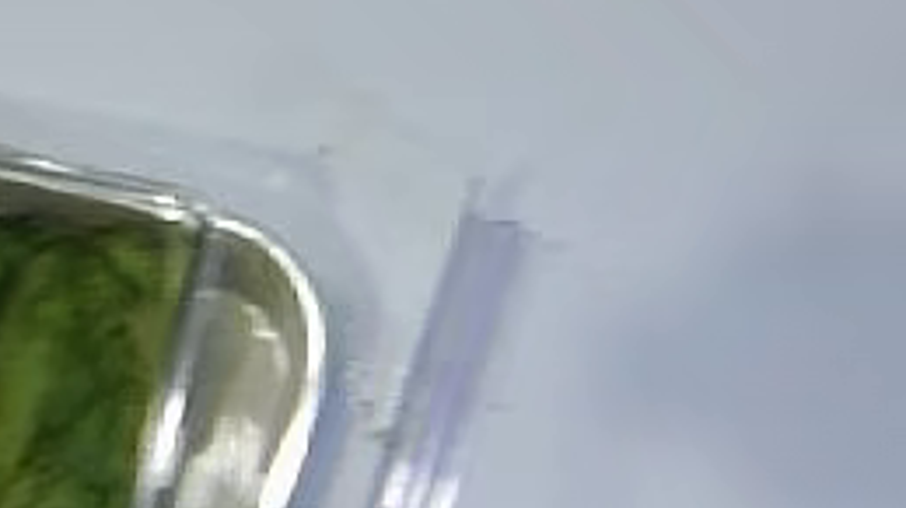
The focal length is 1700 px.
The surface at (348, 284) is 0 centimeters above the table.
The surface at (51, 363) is 3 centimeters above the table.
